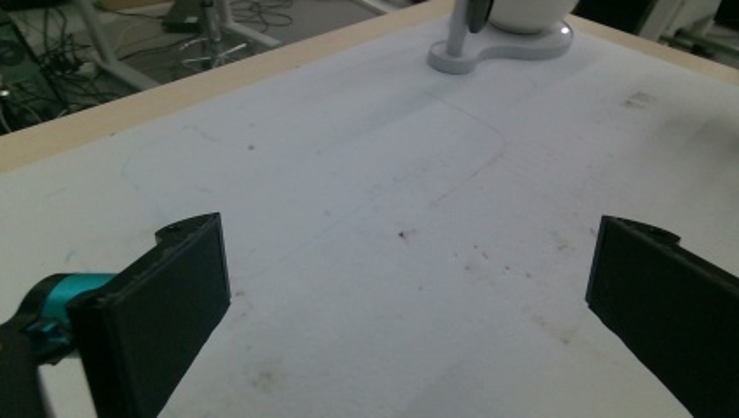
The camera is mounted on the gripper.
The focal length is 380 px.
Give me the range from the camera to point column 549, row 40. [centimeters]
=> Approximately 49.0 centimeters.
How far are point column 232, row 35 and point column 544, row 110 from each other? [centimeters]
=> About 173.8 centimeters, straight-line.
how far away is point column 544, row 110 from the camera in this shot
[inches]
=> Looks like 15.8 inches.
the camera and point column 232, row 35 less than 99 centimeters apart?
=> No
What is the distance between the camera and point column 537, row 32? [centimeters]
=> Estimated at 48.4 centimeters.
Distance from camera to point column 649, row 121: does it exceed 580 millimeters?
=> No
